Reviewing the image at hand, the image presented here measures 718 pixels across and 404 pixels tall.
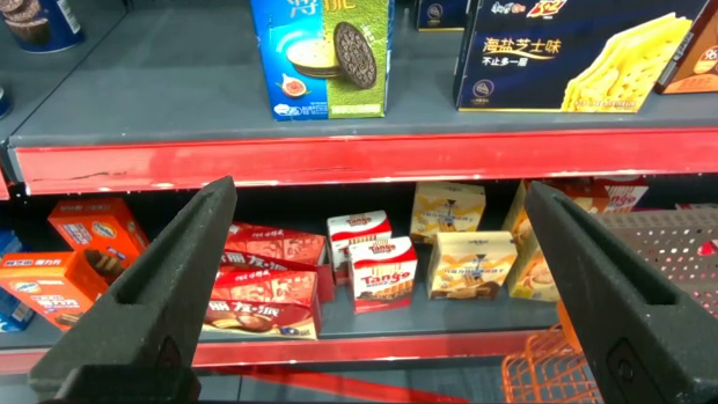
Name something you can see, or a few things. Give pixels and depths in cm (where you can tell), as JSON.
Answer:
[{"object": "pink mesh basket", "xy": [665, 243]}, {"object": "blue cookie box", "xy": [322, 52], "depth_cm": 24.1}]

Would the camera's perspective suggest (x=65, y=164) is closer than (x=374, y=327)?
Yes

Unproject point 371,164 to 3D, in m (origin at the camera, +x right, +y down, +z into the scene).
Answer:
(0.008, -0.028, 0.286)

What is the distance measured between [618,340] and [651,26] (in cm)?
24.8

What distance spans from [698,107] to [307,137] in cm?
29.7

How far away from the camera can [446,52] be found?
342 mm

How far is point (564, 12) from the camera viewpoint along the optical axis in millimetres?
232

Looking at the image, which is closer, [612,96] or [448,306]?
[612,96]

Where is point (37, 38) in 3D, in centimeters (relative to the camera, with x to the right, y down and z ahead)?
(-31.7, -16.1, 36.4)

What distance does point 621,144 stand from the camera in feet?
0.917

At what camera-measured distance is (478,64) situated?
25.5 cm

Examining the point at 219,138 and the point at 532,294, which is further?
the point at 532,294

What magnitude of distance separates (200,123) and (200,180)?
0.145 feet

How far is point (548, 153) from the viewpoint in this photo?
28.2cm

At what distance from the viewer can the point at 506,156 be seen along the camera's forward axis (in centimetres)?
28.4

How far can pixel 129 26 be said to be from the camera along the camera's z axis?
0.398m

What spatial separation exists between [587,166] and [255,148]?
0.253 m

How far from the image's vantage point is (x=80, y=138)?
0.914 feet
